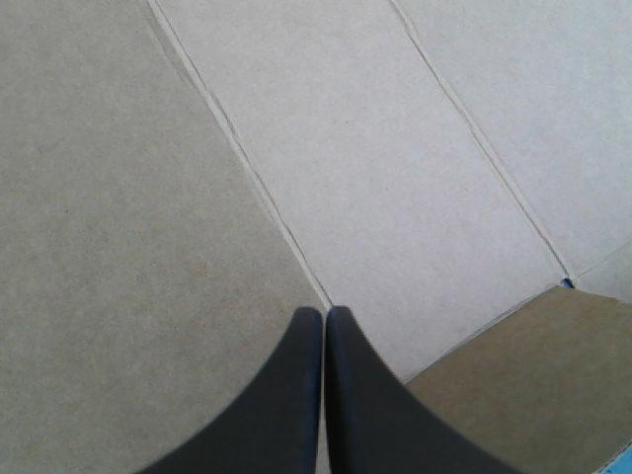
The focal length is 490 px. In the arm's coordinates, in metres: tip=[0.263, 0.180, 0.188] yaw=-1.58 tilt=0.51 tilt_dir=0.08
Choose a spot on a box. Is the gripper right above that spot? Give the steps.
Box: pixel (374, 147)
Going straight down, the gripper lands at: (327, 316)
Gap right in the picture: about 0.021 m
Gap up in the picture: about 0.079 m
Picture right, in the arm's axes = (cos(yaw), sin(yaw)) = (cos(-1.58), sin(-1.58)) = (-0.009, -1.000)
Picture up, in the arm's axes = (-sin(yaw), cos(yaw)) = (1.000, -0.009)
Move = gap right * picture right + gap up * picture up = 0.021 * (-0.009, -1.000) + 0.079 * (1.000, -0.009) = (0.079, -0.022) m
Goal = tip + move = (0.263, 0.180) + (0.079, -0.022) = (0.342, 0.158) m
Distance to move = sqrt(0.079^2 + (-0.022)^2) = 0.082 m
Lined up (within 0.02 m)? 0.082 >= 0.02, so no
